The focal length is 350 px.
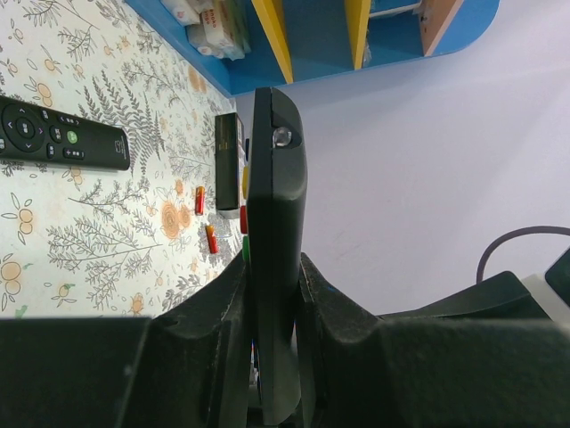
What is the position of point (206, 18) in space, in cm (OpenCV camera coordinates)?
(-10.4, -28.7, 50.1)

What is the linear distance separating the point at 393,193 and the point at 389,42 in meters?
0.304

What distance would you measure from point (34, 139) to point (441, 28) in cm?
58.6

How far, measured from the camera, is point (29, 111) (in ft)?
0.718

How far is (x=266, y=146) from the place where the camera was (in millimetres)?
81

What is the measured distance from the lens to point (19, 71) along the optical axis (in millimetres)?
232

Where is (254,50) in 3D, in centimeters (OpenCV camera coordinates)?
(-4.8, -33.7, 70.3)

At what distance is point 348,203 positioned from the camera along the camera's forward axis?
0.788m

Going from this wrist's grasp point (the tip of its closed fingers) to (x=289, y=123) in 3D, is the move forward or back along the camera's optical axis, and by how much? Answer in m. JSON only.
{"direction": "back", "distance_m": 0.061}

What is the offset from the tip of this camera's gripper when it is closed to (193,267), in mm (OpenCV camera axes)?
(-110, 49, 312)

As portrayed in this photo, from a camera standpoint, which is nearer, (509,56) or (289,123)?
(289,123)

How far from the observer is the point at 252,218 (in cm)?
7.5

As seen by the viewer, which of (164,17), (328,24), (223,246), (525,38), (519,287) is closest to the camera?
(519,287)

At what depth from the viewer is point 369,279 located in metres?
0.778

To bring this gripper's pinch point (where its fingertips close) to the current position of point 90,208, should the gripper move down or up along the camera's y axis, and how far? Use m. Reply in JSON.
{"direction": "up", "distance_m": 0.025}

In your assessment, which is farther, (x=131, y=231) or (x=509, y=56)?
(x=509, y=56)

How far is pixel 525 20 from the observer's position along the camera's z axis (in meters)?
0.727

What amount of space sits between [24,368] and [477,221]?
0.839 meters

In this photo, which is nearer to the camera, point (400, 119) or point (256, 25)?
point (256, 25)

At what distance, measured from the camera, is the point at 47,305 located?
229 millimetres

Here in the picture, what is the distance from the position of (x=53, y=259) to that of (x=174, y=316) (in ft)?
0.681

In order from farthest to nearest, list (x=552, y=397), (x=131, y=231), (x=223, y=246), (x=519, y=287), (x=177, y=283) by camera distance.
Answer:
(x=223, y=246) → (x=177, y=283) → (x=131, y=231) → (x=519, y=287) → (x=552, y=397)

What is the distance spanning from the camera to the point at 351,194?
78.7 centimetres

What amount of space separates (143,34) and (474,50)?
687mm

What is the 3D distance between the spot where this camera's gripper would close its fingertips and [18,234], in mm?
174

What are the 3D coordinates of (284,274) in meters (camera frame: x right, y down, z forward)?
(0.002, 0.014, 0.088)

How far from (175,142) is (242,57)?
275 millimetres
